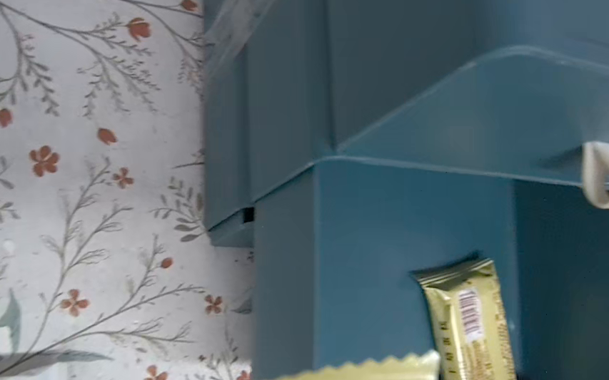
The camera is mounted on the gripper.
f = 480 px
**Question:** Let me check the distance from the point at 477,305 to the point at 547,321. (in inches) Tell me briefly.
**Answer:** roughly 1.9 inches

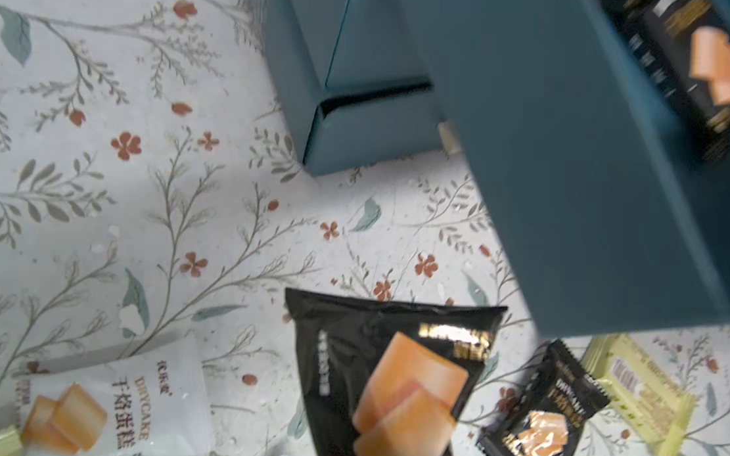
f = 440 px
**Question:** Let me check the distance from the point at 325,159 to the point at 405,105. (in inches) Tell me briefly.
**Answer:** roughly 2.3 inches

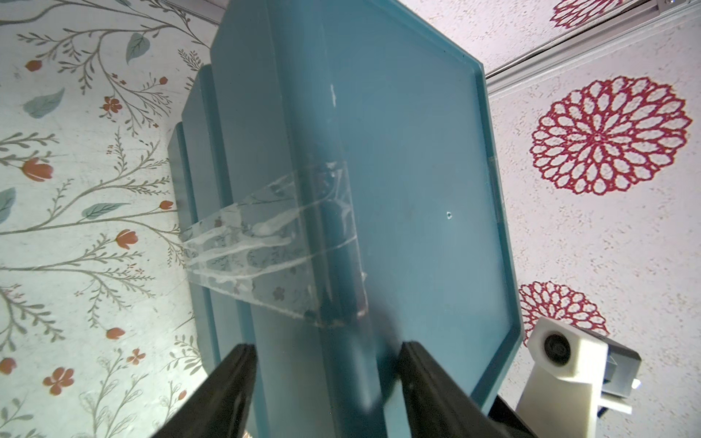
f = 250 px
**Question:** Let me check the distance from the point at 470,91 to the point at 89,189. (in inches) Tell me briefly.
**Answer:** roughly 12.1 inches

